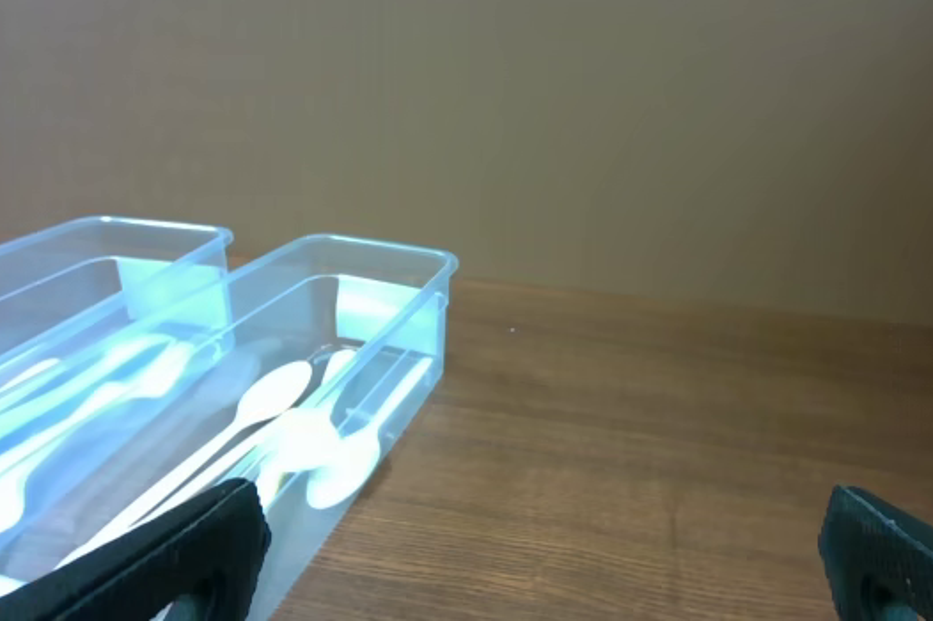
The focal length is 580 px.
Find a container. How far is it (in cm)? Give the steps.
Position in the image: (89, 274)
Endpoints: (59, 226), (113, 331)
Apparent size = sqrt((113 - 59)^2 + (331 - 226)^2) = 118 px
Physical size ≈ 8.8 cm
Depth = focal length * physical size / apparent size = 580 * 8.8 / 118 = 43.3 cm
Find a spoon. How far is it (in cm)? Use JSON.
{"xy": [337, 479], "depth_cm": 33.2}
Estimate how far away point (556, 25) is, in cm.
51.6
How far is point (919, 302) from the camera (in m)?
0.60
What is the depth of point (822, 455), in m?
0.41
